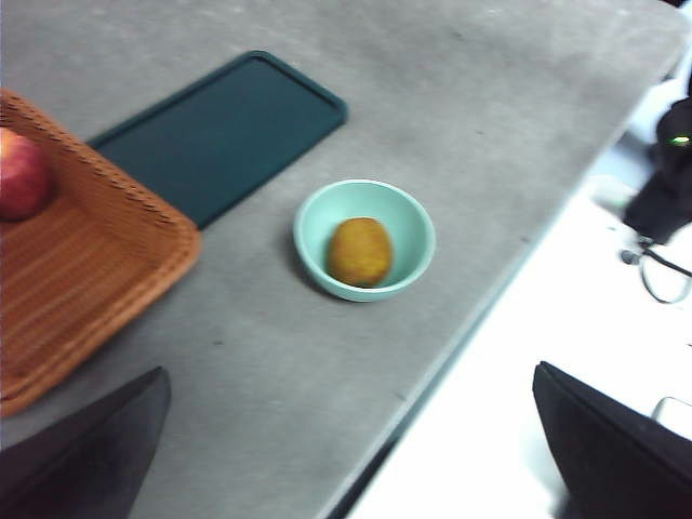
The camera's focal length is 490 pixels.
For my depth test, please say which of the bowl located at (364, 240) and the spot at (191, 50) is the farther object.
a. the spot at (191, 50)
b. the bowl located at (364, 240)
a. the spot at (191, 50)

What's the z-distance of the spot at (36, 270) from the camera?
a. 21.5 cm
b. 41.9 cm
b. 41.9 cm

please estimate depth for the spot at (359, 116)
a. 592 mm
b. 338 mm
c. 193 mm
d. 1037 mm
a. 592 mm

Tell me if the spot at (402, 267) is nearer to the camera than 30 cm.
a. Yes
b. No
b. No

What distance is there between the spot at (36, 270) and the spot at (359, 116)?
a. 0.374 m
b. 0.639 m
a. 0.374 m

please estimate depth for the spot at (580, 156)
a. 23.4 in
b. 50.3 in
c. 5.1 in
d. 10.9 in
a. 23.4 in

